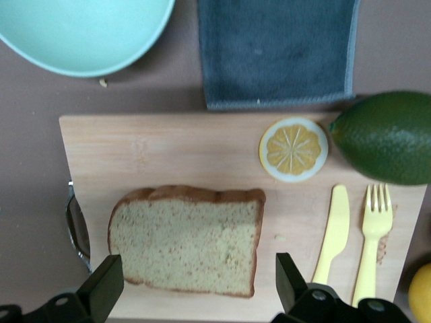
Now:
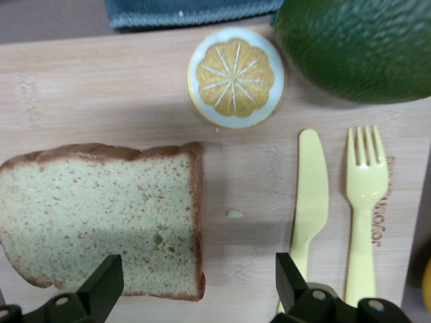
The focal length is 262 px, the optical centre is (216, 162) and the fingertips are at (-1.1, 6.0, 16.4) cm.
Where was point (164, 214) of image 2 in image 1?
[234, 239]
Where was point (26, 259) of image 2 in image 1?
[127, 265]
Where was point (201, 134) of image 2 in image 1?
[263, 183]
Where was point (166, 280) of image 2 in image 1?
[228, 283]
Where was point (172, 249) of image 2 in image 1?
[236, 262]
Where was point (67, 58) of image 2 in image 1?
[172, 127]
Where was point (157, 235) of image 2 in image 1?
[227, 253]
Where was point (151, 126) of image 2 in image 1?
[227, 175]
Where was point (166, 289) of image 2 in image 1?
[227, 289]
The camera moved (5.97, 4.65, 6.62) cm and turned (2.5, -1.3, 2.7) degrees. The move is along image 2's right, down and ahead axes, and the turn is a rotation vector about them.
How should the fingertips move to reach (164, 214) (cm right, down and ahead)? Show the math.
Match in image 1: (234, 239)
Lens distortion: small
Without the rotation = (234, 239) rotated by (-2.5, 1.3, -2.7) degrees = (244, 251)
Disparity in x = 244 − 164 = 80 px
Pixels from centre = 244 − 216 = 28 px
Depth = (focal length × move right − pixels from centre × move ahead) ÷ disparity = (262 × 5.97 − 28 × 6.62) ÷ 80 = (1564.14 − 185.36) ÷ 80 = 1378.78 ÷ 80 = 17.2 cm
Right of the camera = (x − centre x) × depth ÷ focal length = (164 − 216) × 17.2 ÷ 262 = -3.4 cm
Down from the camera = (y − centre y) × depth ÷ focal length = (214 − 162) × 17.2 ÷ 262 = 3.4 cm
Offset = (right, down, depth) − fingertips = (-3.4, 3.4, 17.2) − (-1.1, 6.0, 16.4) = (-2.3, -2.6, 0.8) cm
Would the fingertips close on that exact spot? no
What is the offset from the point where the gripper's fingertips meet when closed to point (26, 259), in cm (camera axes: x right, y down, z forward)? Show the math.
Match in image 1: (127, 265)
Lens distortion: small
Without the rotation = (127, 265) rotated by (-2.5, 1.3, -2.7) degrees = (137, 282)
Disparity in x = 137 − 26 = 111 px
Pixels from centre = 137 − 216 = -79 px
Depth = (focal length × move right − pixels from centre × move ahead) ÷ disparity = (262 × 5.97 − (-79) × 6.62) ÷ 111 = (1564.14 − (-522.98)) ÷ 111 = 2087.12 ÷ 111 = 18.8 cm
Right of the camera ≈ -13.9 cm
Down from the camera ≈ 7.0 cm
Offset = (right, down, depth) − fingertips = (-13.9, 7.0, 18.8) − (-1.1, 6.0, 16.4) = (-12.8, 1.0, 2.4) cm
Would the fingertips close on that exact spot? no
